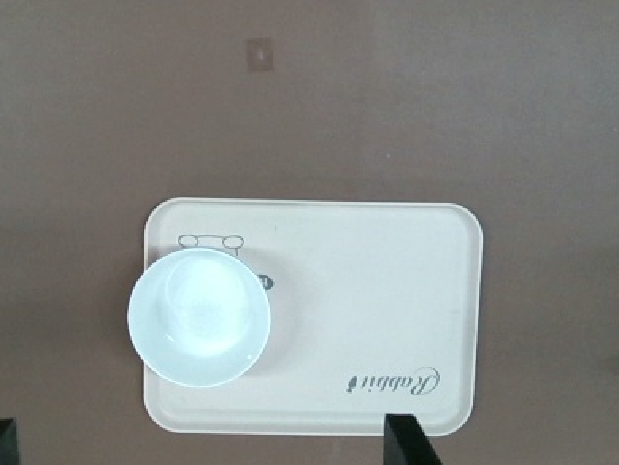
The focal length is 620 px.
How far to the side of the end effector does the pale round container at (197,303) lie? (in cm)
3.1 cm left, approximately.
Along the approach axis only, how far from the fingertips to the pale round container? (in cm)
About 38.2 cm along the axis.
